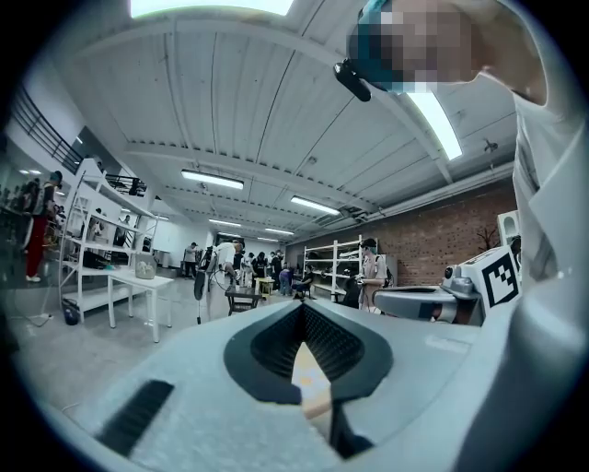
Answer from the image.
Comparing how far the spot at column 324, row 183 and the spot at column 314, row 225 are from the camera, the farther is the spot at column 314, row 225.
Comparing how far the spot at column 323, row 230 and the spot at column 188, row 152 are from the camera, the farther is the spot at column 323, row 230.
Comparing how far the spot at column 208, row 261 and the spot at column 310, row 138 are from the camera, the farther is the spot at column 208, row 261.
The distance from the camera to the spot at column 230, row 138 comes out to 1.7 meters.
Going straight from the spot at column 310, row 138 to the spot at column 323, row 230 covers 3.6 meters.
